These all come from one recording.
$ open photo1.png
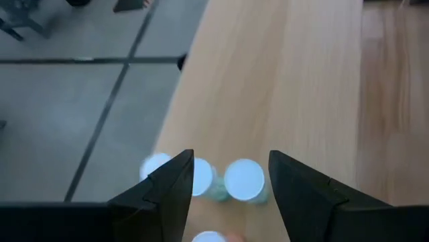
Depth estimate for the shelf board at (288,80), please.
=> Approx. 8.4 inches.
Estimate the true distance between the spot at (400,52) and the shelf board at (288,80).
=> Approx. 9.9 inches.
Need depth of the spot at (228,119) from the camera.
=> Approx. 8.6 inches.
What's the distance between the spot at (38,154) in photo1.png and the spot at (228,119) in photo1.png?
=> Approx. 84.7 inches.
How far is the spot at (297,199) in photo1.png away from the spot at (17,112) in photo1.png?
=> Approx. 111.5 inches.
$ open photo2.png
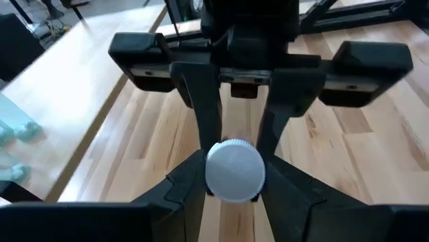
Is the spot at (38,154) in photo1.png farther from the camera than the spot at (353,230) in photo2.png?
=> Yes.
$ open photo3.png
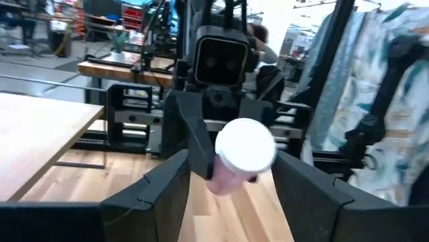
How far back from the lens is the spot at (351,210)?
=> Approx. 2.2 inches.
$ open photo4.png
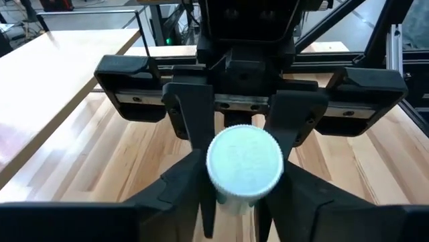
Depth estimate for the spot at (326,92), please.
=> Approx. 5.5 inches.
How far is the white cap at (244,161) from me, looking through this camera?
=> Approx. 3.1 inches.
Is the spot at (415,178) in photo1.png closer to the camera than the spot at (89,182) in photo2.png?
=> Yes.
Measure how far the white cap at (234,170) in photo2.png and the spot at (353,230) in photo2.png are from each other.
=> Approx. 2.0 inches.
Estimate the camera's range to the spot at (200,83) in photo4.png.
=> Approx. 5.2 inches.
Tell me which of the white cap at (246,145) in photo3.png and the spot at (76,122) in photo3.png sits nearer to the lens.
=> The white cap at (246,145) in photo3.png.
